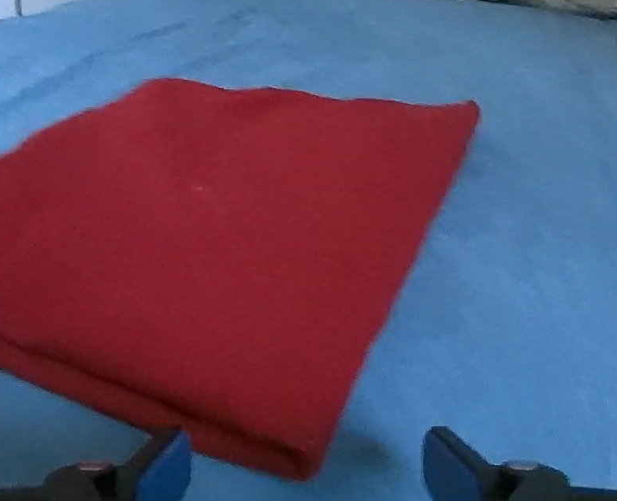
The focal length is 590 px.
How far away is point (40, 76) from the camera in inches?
19.28

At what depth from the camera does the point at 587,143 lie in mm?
350

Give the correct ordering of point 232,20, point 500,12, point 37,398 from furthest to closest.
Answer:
1. point 500,12
2. point 232,20
3. point 37,398

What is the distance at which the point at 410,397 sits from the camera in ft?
0.538

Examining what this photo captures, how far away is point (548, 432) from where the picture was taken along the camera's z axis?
0.490 feet

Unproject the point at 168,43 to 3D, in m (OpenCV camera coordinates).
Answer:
(-0.146, -0.220, 0.580)

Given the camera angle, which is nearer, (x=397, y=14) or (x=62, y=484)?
(x=62, y=484)

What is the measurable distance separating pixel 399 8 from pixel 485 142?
1.790ft

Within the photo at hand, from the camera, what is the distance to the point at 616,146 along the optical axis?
350 millimetres

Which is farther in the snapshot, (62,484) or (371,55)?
(371,55)

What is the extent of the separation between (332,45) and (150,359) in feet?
1.562

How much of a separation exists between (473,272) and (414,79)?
284mm

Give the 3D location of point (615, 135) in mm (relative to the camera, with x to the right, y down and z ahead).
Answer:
(214, -85, 368)

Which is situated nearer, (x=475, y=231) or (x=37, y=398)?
(x=37, y=398)

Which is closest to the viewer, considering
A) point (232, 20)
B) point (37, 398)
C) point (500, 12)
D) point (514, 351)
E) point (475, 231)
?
point (37, 398)

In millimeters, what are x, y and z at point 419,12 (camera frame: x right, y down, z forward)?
(158, -344, 784)

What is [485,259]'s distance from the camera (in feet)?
0.731

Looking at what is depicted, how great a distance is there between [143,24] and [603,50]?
57.8 centimetres

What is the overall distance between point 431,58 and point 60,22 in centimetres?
51.5

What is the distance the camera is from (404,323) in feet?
0.619

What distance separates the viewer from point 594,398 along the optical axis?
0.521 feet

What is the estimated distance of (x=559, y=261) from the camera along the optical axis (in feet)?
0.734

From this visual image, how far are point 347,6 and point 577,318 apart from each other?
28.14 inches
